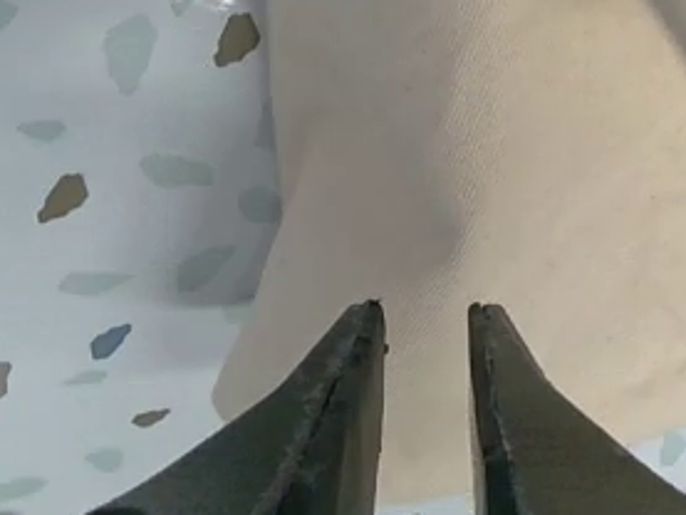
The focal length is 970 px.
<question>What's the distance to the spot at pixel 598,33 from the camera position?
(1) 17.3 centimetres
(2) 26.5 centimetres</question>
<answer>1</answer>
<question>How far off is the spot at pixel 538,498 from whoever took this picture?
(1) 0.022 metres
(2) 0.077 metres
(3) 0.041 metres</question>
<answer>2</answer>
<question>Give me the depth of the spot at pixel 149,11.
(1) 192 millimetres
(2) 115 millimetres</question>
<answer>1</answer>
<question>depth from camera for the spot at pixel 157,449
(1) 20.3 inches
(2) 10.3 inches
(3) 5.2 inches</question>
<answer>2</answer>
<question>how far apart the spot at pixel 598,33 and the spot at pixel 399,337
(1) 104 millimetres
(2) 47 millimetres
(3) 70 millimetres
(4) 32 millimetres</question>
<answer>3</answer>
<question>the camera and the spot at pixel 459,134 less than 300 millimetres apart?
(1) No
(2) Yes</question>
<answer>2</answer>
